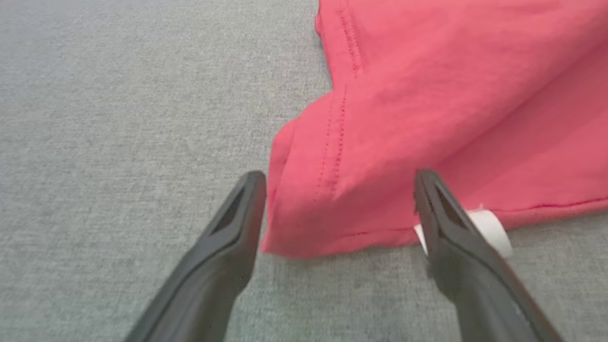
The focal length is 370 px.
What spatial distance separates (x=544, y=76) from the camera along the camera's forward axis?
145mm

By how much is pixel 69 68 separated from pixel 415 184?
216 mm

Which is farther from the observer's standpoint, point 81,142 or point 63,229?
point 81,142

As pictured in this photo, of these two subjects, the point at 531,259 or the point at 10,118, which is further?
the point at 10,118

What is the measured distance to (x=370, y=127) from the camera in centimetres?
13.5

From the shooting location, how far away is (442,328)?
114 mm

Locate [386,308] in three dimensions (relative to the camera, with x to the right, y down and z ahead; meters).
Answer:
(0.026, 0.044, 0.119)

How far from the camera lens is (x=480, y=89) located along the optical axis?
13.9 cm

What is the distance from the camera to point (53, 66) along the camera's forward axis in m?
0.23

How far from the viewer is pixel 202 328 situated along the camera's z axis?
7.1cm

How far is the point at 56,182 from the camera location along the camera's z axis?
16.1 centimetres

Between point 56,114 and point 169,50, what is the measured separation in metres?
0.07

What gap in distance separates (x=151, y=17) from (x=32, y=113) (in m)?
0.11

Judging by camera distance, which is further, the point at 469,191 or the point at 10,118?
the point at 10,118

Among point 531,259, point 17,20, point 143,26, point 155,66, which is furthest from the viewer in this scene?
point 17,20

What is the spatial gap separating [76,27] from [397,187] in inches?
10.29

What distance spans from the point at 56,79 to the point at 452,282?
23.1 centimetres

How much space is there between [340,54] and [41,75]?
0.563 feet

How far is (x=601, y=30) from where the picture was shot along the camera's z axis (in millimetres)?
155

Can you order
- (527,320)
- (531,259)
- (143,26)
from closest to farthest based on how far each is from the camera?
(527,320)
(531,259)
(143,26)

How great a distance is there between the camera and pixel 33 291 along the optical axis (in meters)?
0.13

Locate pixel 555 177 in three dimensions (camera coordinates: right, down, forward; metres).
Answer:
(0.096, 0.003, 0.135)

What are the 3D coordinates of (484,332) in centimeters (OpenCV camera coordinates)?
(3.3, 2.9, 6.6)
